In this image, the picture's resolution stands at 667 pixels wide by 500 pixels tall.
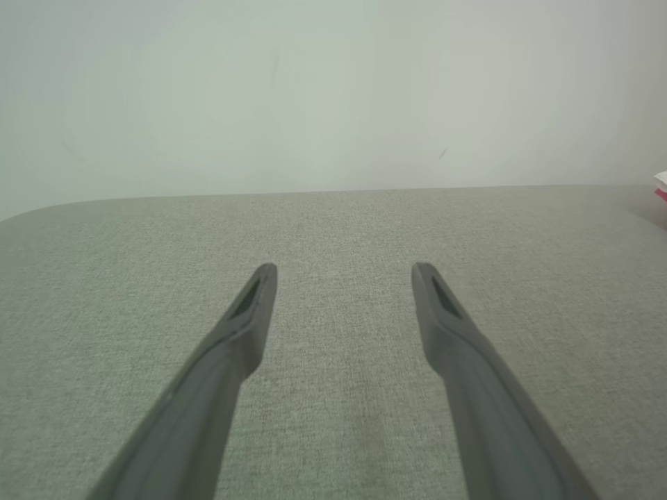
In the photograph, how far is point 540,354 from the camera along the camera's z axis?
7.66 inches

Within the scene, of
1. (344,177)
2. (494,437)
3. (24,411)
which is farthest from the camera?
(344,177)

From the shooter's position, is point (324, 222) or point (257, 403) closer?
point (257, 403)

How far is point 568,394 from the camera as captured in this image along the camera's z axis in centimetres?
17.4

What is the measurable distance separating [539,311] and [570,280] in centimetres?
5.4

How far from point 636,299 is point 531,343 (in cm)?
10.8

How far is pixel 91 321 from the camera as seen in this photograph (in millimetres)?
217

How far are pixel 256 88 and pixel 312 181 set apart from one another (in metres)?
0.16

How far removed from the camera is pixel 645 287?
0.24 m

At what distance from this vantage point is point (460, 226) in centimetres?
32.2

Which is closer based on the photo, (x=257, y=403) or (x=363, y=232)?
(x=257, y=403)

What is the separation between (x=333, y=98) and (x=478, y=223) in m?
0.31

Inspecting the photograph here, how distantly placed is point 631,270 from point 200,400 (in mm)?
338

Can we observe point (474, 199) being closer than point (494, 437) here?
No

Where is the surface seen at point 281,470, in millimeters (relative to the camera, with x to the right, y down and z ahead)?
(-24, 101, 146)

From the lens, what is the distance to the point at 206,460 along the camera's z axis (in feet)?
0.20

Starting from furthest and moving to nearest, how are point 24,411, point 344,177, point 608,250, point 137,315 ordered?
point 344,177
point 608,250
point 137,315
point 24,411

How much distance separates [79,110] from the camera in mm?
486

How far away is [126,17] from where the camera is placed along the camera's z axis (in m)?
0.44

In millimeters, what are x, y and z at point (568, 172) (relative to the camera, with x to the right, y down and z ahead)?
(442, -146, 613)

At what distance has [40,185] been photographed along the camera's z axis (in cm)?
53.0

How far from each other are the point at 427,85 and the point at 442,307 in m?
0.53

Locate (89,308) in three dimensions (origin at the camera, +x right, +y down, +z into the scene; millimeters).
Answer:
(-169, 41, 227)
